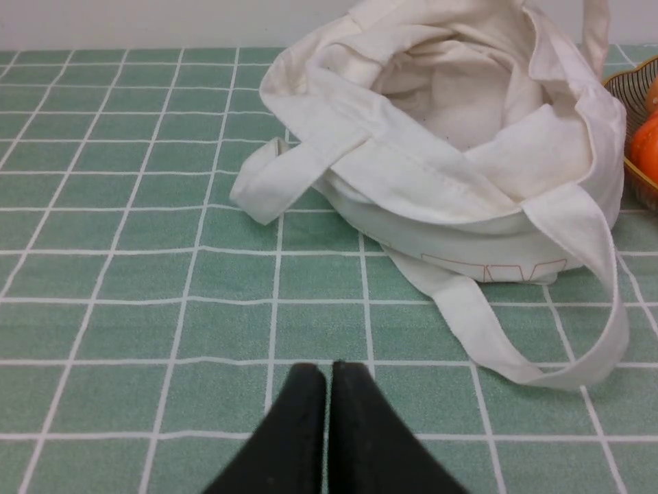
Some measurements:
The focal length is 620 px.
Estimate depth: the spot at <72, 79>.

49.0 cm

Guess how far the spot at <94, 40> is from the lens.

53.2 cm

Is the spot at <184, 84> more in the foreground than the spot at <59, 175>? Reply YES or NO.

NO

For the spot at <621, 434> and the spot at <330, 241>, whose distance to the camera is larger?

The spot at <330, 241>

How far is the spot at <645, 411> from me, looking through this camera?

27.4 cm

